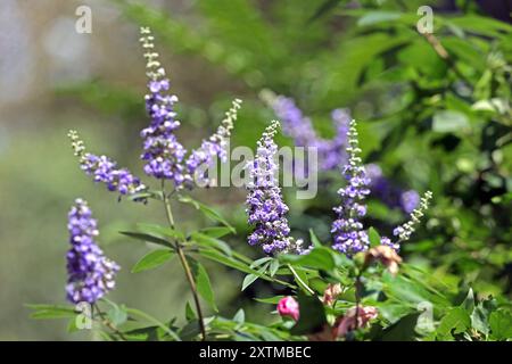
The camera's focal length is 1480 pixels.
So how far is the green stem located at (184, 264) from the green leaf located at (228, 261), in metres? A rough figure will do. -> 0.06
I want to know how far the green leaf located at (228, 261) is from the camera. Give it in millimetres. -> 1542
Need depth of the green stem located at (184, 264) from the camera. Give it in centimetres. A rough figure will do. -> 158
